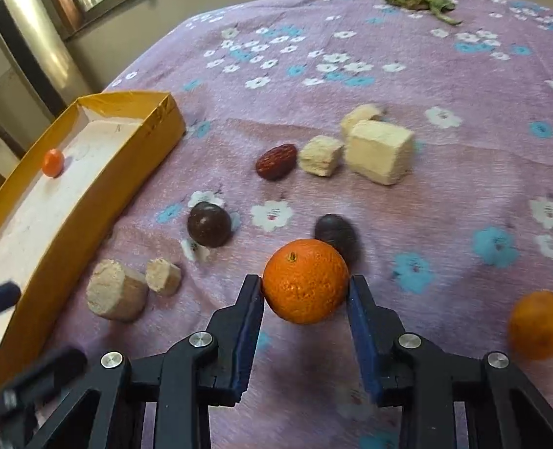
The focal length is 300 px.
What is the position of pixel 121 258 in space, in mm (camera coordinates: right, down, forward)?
(-114, 26, 199)

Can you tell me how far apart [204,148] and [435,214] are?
0.171 metres

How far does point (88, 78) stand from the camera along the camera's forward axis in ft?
5.322

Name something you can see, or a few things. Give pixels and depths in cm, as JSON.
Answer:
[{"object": "dark plum", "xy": [337, 235], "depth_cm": 14.1}, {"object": "red date", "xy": [276, 162], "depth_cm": 18.3}, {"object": "smaller orange", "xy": [539, 324], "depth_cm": 8.1}]

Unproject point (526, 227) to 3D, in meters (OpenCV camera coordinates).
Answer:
(0.137, 0.004, 0.123)

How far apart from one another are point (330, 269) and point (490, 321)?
0.083 metres

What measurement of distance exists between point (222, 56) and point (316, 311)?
0.365 m

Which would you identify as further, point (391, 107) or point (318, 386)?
point (391, 107)

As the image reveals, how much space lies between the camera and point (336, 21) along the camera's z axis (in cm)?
32.8

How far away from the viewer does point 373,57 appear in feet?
0.827

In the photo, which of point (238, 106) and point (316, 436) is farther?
point (238, 106)

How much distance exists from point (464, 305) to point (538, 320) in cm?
3.9

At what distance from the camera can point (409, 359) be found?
0.068 meters

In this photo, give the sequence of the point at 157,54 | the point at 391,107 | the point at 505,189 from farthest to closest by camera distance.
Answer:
the point at 157,54, the point at 391,107, the point at 505,189

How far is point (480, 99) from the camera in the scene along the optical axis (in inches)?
7.26

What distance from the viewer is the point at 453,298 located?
121 mm

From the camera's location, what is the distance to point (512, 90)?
0.180 metres

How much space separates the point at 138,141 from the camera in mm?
218
